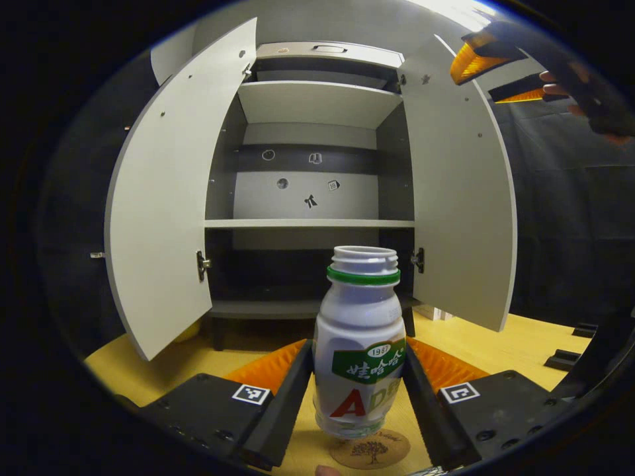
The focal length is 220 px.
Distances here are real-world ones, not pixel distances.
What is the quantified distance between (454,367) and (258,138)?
2.754ft

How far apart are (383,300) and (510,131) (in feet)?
5.537

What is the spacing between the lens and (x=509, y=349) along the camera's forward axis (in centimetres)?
27.1

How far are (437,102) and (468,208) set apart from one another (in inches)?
11.04

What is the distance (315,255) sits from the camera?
665 millimetres

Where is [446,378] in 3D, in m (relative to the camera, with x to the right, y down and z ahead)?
(0.059, 0.080, 0.067)

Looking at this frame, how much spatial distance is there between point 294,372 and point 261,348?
45.1 centimetres

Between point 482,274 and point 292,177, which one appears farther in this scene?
point 292,177

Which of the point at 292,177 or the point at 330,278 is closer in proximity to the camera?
the point at 330,278

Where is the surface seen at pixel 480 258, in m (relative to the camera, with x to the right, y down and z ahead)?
(0.243, 0.035, 0.248)

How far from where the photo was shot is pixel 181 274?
0.293m

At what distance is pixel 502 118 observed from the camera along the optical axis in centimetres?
81.5

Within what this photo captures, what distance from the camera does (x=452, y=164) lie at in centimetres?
30.4

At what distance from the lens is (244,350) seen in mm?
438

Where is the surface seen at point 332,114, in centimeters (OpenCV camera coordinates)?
(3.1, -49.6, 62.9)

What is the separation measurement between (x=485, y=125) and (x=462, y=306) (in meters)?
0.346

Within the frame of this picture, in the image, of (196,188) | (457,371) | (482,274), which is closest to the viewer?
(457,371)

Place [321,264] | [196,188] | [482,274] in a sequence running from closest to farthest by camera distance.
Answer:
[482,274] < [196,188] < [321,264]

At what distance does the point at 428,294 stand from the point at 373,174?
53.5cm

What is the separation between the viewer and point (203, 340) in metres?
0.456

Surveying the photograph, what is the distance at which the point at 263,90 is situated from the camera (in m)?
0.470

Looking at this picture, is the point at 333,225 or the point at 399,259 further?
the point at 399,259

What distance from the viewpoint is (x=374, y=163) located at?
0.731 m
